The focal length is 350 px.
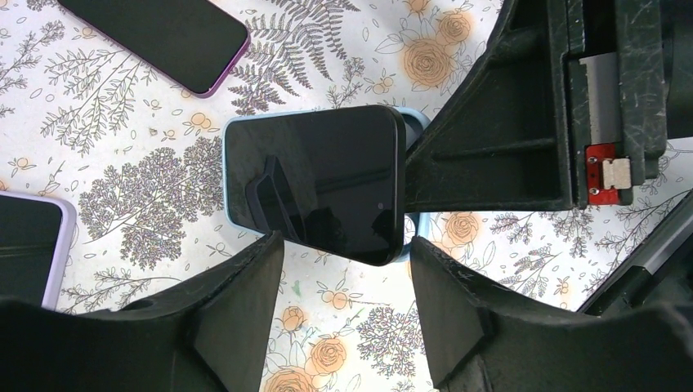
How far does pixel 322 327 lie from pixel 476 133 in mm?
195

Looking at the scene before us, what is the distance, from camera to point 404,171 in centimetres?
15.8

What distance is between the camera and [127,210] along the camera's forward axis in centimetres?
27.4

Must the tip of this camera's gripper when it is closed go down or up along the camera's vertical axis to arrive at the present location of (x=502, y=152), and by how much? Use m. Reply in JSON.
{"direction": "up", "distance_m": 0.037}

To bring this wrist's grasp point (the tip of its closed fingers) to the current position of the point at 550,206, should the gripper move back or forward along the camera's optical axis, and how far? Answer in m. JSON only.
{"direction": "back", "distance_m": 0.028}

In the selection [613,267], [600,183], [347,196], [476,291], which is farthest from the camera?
[613,267]

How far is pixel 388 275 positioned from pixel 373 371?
0.244 ft

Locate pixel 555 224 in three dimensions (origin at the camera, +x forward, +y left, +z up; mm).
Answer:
(290, -172, -20)

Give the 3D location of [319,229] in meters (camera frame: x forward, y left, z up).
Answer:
(0.170, 0.014, -0.015)

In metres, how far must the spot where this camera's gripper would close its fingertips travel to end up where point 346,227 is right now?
0.01

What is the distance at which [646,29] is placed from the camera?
0.330 feet

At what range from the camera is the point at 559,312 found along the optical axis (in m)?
0.07

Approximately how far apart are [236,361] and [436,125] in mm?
114

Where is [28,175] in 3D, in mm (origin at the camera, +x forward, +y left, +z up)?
(272, 251, 19)

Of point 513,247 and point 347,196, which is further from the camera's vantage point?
point 513,247

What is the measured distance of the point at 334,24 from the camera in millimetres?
296

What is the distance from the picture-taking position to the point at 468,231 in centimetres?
28.6

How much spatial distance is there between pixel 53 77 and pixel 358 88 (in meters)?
0.25

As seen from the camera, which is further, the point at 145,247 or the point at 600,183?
the point at 145,247

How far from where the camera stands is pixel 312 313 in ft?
0.90

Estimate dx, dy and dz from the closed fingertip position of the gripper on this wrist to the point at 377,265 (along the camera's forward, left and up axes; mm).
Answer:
(4, -15, -10)

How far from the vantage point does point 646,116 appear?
102mm

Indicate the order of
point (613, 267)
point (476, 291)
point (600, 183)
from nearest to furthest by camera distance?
point (476, 291) < point (600, 183) < point (613, 267)

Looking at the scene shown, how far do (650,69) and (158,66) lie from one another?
0.30m

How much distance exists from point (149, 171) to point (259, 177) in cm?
13.2

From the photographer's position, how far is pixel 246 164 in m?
0.21
